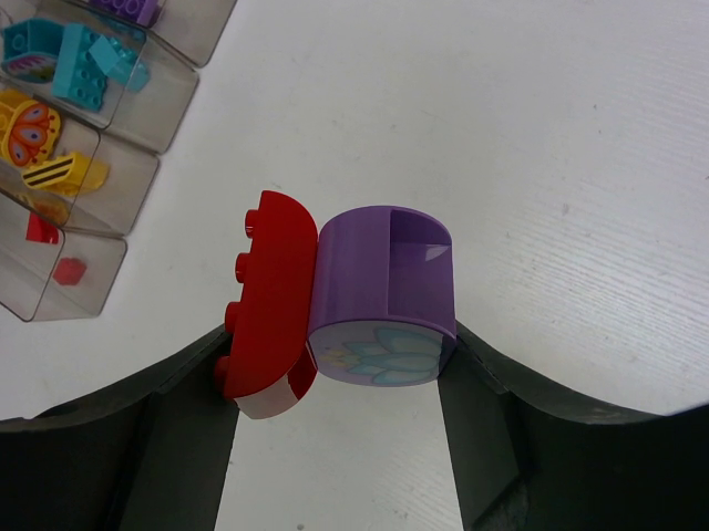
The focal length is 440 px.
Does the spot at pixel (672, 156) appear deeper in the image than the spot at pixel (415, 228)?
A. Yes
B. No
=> A
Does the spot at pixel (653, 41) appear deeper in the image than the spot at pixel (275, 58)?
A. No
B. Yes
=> A
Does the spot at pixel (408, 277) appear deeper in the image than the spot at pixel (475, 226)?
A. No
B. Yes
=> A
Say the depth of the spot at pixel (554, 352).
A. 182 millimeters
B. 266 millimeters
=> B
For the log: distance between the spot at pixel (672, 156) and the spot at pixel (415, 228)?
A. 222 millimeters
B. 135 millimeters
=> A
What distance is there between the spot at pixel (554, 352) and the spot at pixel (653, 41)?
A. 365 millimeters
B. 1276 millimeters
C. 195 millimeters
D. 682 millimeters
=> C
